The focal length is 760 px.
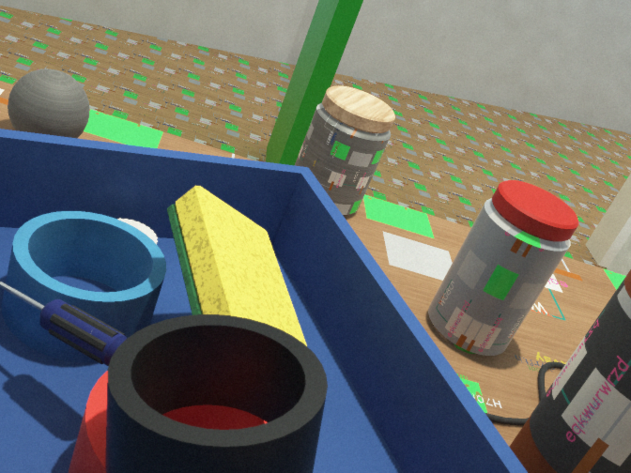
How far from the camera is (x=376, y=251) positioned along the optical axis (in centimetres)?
70.4

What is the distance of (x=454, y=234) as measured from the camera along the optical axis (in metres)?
0.80

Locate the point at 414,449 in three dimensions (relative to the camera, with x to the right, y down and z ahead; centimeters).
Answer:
(6.0, 13.0, 46.3)

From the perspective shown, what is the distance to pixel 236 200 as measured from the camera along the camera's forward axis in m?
0.60

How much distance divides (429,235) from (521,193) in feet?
0.66

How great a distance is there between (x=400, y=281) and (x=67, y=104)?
321mm

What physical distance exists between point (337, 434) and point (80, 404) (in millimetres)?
159

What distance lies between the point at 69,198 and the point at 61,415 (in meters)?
0.18

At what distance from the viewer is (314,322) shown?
57.1 cm

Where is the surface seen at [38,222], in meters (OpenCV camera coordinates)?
(-0.174, -0.009, 0.472)

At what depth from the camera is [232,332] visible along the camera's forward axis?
366mm

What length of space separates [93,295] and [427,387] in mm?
204

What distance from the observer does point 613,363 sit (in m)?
0.43

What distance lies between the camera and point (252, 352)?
36.8cm

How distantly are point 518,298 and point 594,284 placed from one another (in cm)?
27.0

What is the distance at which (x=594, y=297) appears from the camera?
30.91 inches

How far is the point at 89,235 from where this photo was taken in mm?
502

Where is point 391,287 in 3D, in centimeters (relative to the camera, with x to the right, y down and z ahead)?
(5.1, 3.4, 50.9)
